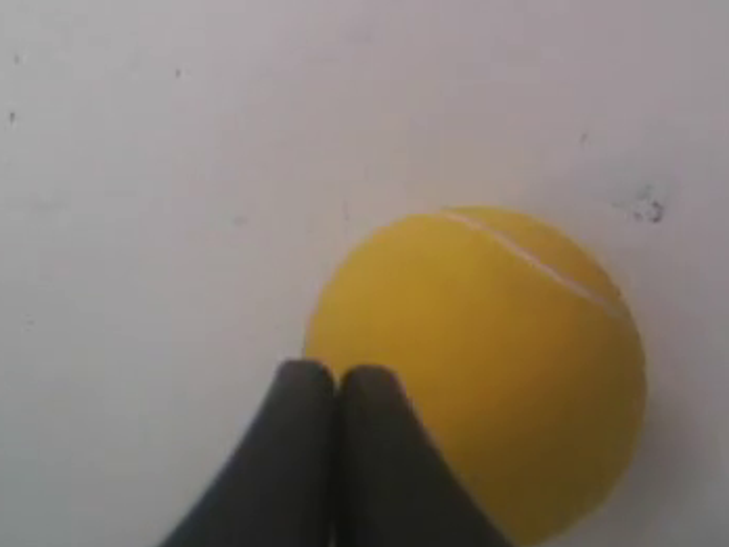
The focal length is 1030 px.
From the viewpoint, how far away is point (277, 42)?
0.702 feet

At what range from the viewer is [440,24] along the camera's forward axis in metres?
0.21

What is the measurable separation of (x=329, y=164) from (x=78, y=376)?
2.80 inches

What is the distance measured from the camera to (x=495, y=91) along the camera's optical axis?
210 mm

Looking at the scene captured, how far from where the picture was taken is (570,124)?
0.684ft

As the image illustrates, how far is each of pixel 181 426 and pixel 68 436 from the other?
25 millimetres

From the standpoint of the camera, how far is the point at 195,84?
0.22 m

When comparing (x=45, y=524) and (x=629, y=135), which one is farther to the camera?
(x=45, y=524)

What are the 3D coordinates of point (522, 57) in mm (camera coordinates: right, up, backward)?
(32, 44, -209)

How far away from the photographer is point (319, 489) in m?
0.09

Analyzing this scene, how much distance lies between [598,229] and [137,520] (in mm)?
114

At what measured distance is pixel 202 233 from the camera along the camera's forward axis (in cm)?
21.9

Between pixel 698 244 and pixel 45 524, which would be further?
pixel 45 524

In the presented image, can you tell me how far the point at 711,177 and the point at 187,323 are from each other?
11.1cm

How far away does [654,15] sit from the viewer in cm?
20.5

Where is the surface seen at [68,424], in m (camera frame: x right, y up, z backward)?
(-0.064, -0.032, -0.226)

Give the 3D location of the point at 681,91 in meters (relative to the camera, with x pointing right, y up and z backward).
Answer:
(0.063, 0.036, -0.206)

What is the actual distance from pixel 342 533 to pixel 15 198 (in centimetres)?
15.1

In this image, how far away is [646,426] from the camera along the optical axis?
21.1cm
